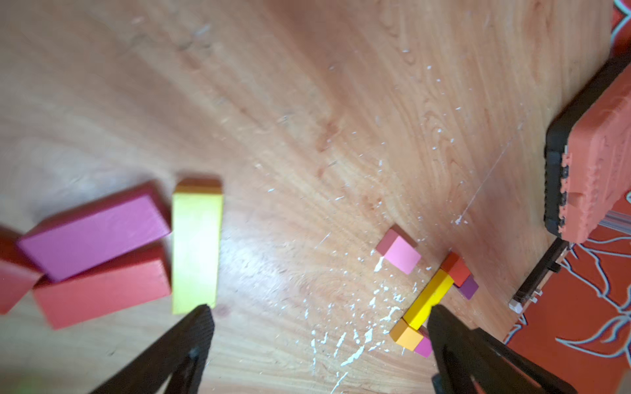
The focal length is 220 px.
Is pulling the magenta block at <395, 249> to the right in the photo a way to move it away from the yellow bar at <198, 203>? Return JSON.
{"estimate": "yes"}
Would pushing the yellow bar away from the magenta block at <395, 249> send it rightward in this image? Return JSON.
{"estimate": "no"}
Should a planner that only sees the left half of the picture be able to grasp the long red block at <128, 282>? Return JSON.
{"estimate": "yes"}
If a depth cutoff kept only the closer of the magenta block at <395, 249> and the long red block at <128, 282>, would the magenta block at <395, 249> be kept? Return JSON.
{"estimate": "no"}
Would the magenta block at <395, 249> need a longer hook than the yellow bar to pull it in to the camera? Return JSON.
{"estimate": "yes"}
